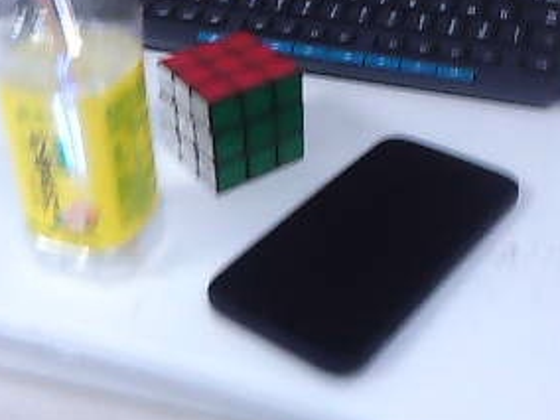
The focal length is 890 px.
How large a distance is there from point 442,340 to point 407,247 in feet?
0.169

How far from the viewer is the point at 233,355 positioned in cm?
39.0

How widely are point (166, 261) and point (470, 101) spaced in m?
0.219

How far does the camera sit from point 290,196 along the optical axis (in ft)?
1.565

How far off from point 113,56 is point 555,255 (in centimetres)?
22.7

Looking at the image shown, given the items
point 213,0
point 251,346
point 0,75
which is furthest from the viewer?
point 213,0

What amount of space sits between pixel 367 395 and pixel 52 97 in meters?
0.176

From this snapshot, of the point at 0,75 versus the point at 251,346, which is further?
the point at 251,346

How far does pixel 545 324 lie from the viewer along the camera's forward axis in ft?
1.310

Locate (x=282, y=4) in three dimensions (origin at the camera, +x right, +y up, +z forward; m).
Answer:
(0.002, 0.137, 0.591)

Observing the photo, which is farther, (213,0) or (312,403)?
(213,0)

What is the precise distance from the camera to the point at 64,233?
409 mm

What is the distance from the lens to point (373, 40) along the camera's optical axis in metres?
0.559

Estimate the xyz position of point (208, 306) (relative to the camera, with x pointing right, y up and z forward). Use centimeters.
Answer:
(-3.3, -4.4, 41.4)

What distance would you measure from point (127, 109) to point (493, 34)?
26.5 centimetres

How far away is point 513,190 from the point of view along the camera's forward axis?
460mm

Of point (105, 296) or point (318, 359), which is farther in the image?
point (105, 296)

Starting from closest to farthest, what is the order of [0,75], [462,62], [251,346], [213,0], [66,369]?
[0,75], [251,346], [66,369], [462,62], [213,0]

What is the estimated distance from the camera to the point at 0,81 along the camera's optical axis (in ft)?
1.201

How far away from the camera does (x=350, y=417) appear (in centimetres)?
36.8

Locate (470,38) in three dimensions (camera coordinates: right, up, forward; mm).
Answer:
(116, 105, 547)

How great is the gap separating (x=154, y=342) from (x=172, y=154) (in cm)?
14.3

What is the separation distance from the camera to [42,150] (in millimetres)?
379
